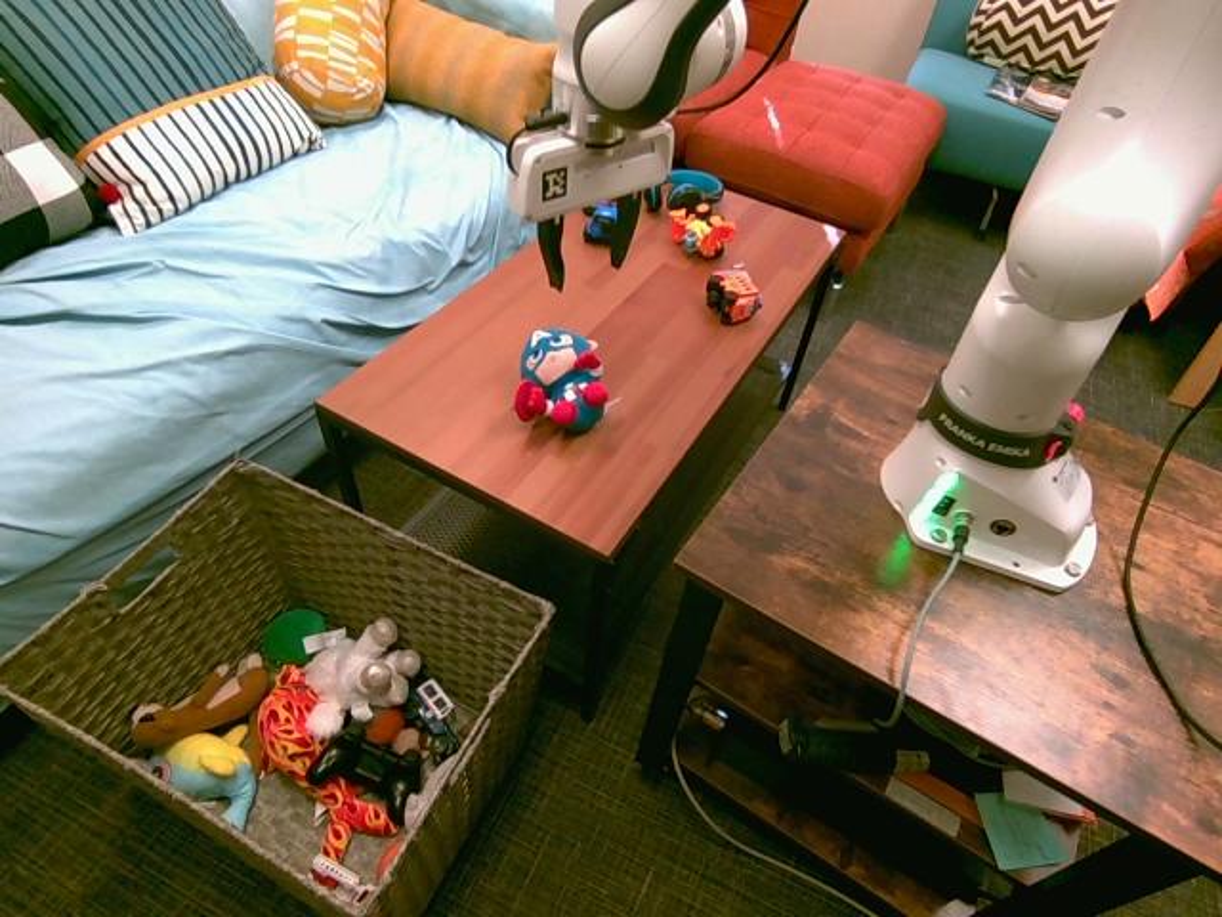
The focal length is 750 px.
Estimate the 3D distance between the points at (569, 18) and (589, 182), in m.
0.153
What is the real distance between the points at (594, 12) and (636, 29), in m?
0.040
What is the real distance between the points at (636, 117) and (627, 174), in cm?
20.2
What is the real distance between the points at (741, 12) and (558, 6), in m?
0.160
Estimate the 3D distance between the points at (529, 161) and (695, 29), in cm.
21.9
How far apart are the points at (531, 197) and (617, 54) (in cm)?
19.5
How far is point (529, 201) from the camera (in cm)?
73.7
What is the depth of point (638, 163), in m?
0.800
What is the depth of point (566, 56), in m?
0.687
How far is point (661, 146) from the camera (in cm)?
80.6
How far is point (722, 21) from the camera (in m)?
0.618
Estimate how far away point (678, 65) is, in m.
0.566
